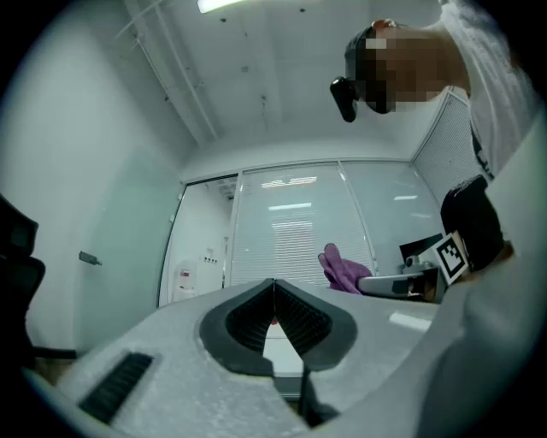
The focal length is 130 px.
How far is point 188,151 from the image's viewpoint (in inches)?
79.77

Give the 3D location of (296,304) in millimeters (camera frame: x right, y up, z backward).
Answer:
(15, -56, -73)

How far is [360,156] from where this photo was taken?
4.762 ft

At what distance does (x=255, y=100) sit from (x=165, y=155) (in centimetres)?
170.3

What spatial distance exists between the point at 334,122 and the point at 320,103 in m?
0.432

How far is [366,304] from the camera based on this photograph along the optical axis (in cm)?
5.1

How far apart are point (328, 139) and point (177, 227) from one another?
9.001 feet

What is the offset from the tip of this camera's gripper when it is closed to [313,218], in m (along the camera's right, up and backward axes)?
(0.374, 0.042, -1.086)

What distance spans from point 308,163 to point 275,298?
1.660 meters

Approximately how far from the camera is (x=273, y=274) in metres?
1.028

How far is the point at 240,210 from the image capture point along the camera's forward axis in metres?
1.354

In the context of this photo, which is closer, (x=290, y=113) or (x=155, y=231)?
(x=155, y=231)

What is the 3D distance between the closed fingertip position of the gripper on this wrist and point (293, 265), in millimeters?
1003

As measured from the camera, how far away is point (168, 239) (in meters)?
1.374

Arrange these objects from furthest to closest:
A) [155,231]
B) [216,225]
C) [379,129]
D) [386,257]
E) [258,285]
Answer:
[216,225], [379,129], [155,231], [386,257], [258,285]

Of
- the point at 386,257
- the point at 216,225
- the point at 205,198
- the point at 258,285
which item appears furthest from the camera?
the point at 216,225

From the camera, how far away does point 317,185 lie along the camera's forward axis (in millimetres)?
1363

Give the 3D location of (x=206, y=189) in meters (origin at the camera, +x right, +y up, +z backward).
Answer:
(-1.523, 0.636, -2.707)

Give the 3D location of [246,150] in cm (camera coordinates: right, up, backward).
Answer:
(-40.2, 100.1, -179.2)

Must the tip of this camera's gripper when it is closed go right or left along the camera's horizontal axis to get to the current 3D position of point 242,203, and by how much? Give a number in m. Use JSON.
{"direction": "left", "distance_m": 0.351}

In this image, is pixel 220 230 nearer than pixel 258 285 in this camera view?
No

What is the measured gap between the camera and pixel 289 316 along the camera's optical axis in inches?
3.09

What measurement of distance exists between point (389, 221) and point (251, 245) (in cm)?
138.1

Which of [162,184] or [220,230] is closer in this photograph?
[162,184]

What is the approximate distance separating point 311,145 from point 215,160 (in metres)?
1.450

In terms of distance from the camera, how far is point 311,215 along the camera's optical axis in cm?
121.6

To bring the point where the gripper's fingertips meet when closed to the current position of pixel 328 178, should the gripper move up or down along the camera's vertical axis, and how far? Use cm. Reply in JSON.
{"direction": "up", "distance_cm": 50.4}
